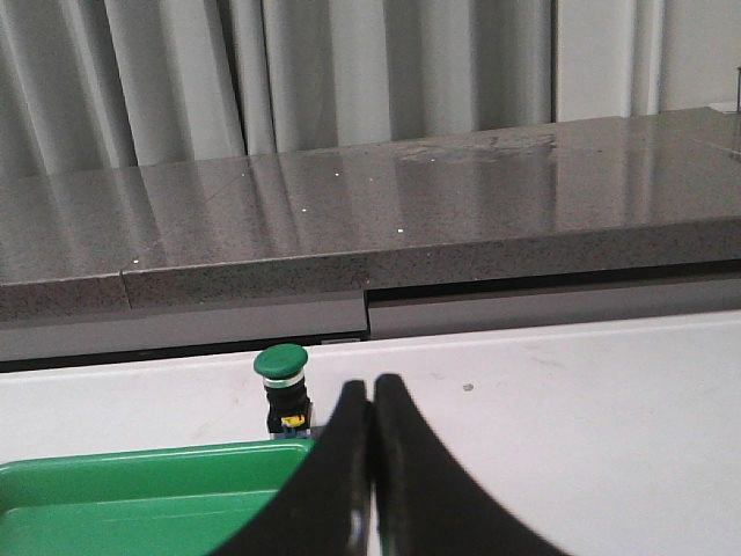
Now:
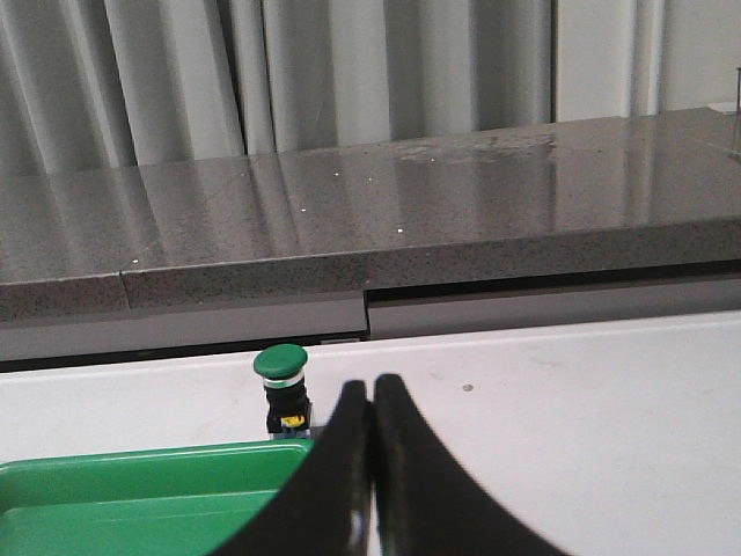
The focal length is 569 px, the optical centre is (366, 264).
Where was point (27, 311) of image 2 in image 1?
[27, 311]
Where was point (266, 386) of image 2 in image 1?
[267, 386]
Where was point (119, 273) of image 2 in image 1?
[120, 274]
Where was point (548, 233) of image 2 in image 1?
[548, 233]
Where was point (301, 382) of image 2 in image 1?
[301, 382]
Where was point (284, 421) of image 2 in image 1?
[284, 420]
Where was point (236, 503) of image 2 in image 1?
[236, 503]
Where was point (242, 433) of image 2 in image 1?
[242, 433]
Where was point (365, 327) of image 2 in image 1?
[365, 327]
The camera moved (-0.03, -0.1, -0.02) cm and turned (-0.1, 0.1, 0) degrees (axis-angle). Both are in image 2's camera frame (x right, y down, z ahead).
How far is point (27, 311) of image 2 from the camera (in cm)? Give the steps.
Same point in image 1: (27, 311)
Lens distortion: small
Without the rotation = (27, 311) rotated by (0.1, -0.1, 0) degrees = (26, 310)
Disparity in x = 26 - 27 = -1 px, too small to triangulate
Depth ≈ 55.6 cm
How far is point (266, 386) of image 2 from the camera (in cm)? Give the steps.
Same point in image 1: (267, 386)
Lens distortion: small
Without the rotation = (267, 386) rotated by (0.1, -0.1, 0) degrees = (266, 385)
Disparity in y = 385 - 386 = -1 px, too small to triangulate
Depth ≈ 39.7 cm
